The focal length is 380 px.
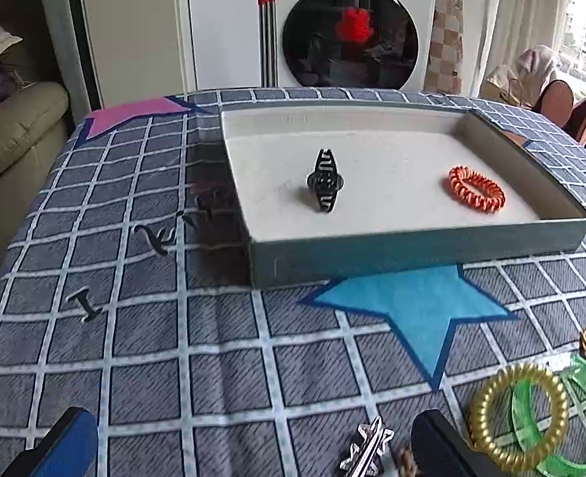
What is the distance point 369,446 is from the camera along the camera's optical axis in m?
0.140

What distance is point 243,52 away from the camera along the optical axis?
124.6 cm

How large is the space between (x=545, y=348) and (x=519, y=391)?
0.053 meters

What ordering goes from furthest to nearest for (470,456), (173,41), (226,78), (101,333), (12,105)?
(226,78)
(173,41)
(12,105)
(101,333)
(470,456)

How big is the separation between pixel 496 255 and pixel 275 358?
177mm

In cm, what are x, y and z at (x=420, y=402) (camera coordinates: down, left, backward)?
(7.7, -6.4, -16.4)

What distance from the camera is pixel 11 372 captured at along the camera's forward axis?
160 millimetres

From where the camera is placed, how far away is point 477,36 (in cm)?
134.7

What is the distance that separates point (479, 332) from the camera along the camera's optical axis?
0.199 m

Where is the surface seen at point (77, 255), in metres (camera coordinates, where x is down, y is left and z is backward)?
(0.007, 0.153, -0.238)

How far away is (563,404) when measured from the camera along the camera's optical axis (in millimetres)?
134

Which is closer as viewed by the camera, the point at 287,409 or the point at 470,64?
the point at 287,409

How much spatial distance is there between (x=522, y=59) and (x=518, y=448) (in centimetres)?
122.1

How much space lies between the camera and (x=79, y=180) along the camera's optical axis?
12.45 inches

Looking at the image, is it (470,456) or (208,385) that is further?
(208,385)

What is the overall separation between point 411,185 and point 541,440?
0.740 ft

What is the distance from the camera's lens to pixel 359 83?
132.4 centimetres

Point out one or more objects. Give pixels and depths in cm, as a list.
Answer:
- silver zigzag metal hair clip [355,476]: 12.9 cm
